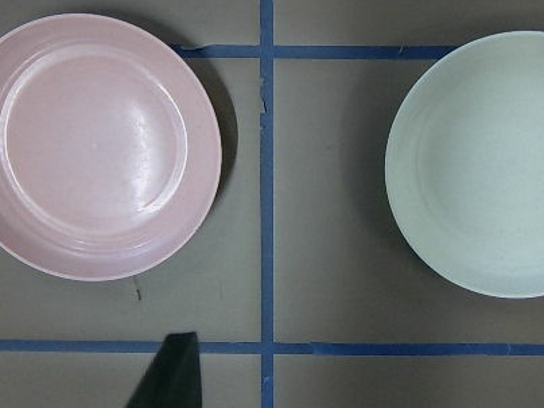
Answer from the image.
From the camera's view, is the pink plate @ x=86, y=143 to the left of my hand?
yes
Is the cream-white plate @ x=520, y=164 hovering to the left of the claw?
no
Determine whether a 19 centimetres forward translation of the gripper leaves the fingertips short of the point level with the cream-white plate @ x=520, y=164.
yes
